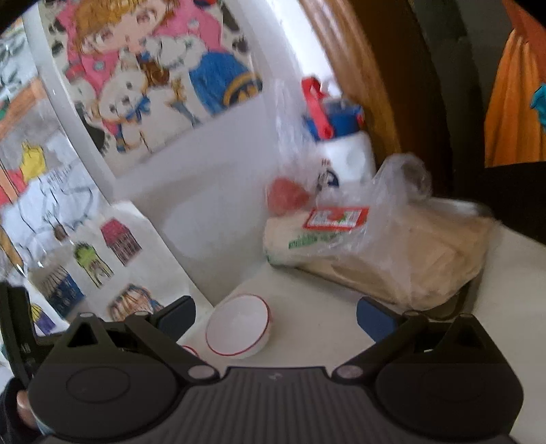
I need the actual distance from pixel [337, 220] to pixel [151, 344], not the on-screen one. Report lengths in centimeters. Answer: approximately 26.3 cm
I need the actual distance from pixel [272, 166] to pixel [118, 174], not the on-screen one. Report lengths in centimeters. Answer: approximately 23.3 cm
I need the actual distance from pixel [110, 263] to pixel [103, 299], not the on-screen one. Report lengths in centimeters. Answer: approximately 5.5 cm
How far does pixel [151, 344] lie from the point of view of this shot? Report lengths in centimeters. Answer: approximately 6.5 cm
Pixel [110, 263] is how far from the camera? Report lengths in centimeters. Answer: approximately 28.6 cm
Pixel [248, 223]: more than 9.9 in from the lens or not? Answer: yes
